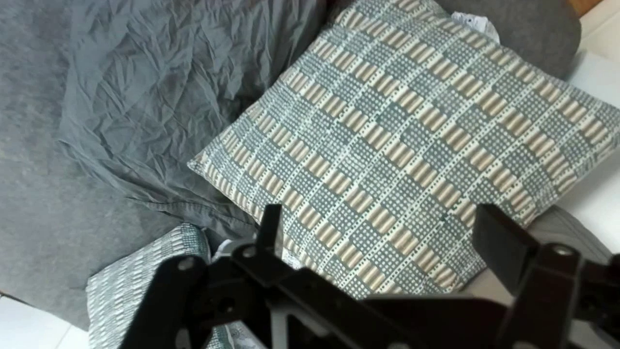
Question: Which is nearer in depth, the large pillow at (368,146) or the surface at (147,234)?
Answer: large pillow at (368,146)

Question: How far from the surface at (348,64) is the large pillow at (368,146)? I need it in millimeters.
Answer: 130

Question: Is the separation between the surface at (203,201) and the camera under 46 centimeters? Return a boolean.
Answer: false

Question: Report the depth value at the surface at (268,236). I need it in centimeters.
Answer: 12.7

